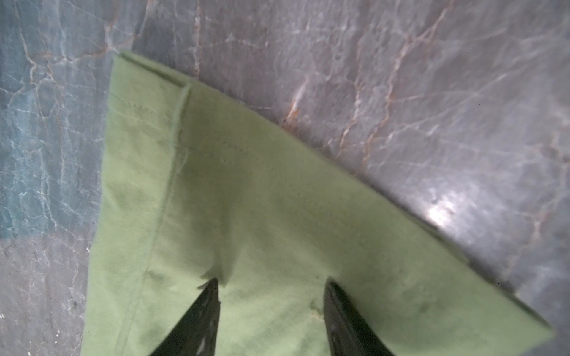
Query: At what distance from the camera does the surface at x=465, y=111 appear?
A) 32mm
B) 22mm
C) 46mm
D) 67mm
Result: D)
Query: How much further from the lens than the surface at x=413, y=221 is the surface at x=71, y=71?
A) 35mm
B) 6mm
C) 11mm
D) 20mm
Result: A)
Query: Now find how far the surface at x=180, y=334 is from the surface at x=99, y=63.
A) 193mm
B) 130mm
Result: B)
